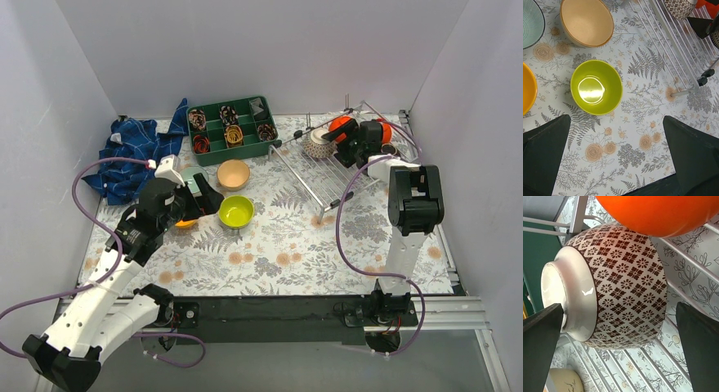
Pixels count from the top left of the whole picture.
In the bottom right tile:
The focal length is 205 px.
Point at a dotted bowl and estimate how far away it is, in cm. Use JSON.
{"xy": [621, 287], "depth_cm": 13.4}
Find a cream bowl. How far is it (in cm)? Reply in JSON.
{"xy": [566, 386], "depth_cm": 36.8}
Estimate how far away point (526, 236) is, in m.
0.342
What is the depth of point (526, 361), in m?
0.093
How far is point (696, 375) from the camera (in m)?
0.109
